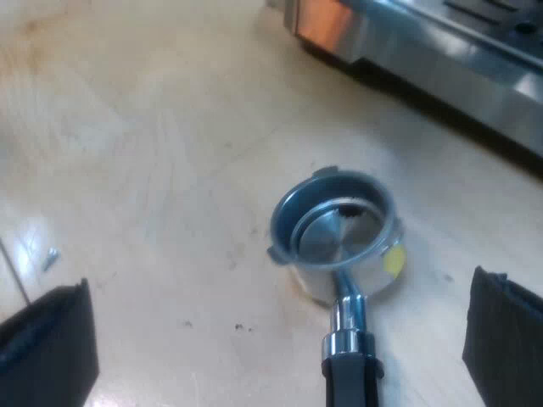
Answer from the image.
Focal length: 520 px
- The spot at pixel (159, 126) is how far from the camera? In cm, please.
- 36.3 centimetres.
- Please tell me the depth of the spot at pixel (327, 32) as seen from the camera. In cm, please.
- 34.7 centimetres.
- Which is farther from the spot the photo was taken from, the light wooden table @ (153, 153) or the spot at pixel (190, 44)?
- The spot at pixel (190, 44).
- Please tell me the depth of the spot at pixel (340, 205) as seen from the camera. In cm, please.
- 26.6 centimetres.
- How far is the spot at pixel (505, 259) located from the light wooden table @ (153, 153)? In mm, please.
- 224 millimetres.
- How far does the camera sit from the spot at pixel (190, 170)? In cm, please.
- 33.1 centimetres.
